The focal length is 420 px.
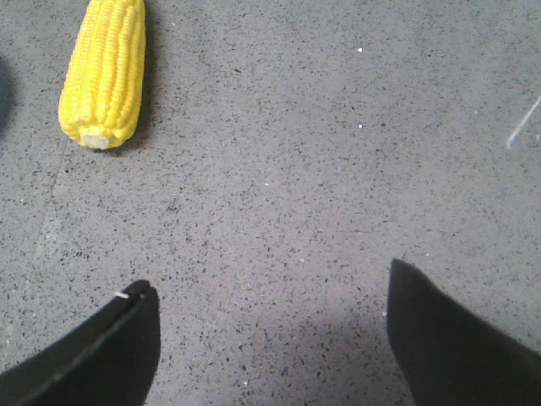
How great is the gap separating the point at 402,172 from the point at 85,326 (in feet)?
0.829

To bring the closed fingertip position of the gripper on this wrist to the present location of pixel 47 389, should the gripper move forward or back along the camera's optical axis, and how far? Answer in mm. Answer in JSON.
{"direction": "back", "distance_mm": 50}

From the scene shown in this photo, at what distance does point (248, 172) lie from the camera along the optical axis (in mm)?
297

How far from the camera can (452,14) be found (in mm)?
382

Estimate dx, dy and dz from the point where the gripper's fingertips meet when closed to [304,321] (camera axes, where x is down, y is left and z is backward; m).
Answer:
(0.044, -0.019, -0.130)

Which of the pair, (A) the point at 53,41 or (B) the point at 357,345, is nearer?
(B) the point at 357,345

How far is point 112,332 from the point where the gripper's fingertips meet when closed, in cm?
4.6

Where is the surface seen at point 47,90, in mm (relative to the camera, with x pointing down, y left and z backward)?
(-81, 175, -334)

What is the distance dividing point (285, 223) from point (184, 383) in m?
0.112

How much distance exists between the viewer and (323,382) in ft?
0.757

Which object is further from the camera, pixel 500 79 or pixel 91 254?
pixel 500 79

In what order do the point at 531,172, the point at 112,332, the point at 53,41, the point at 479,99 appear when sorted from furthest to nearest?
the point at 53,41
the point at 479,99
the point at 531,172
the point at 112,332

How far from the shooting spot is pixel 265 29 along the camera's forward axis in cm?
37.1

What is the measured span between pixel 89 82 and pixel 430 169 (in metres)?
0.244

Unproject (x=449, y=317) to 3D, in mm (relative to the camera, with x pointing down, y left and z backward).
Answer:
(26, -38, -87)

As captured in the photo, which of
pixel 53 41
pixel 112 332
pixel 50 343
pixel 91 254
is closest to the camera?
pixel 112 332

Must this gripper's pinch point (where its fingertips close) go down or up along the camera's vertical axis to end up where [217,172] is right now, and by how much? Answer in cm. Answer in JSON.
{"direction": "up", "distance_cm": 4.7}

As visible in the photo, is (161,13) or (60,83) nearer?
(60,83)

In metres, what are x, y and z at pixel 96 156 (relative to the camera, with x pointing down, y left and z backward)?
(-0.026, 0.124, -0.303)

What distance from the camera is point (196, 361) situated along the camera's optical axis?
0.773 feet

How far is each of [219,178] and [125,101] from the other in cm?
8.3

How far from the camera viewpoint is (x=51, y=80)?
34.0cm

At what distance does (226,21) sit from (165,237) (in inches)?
8.36

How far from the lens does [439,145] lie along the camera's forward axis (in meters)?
0.309

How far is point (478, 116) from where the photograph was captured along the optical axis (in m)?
0.323

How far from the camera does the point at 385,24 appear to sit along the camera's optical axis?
0.375 meters

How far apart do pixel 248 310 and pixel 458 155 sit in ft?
0.617
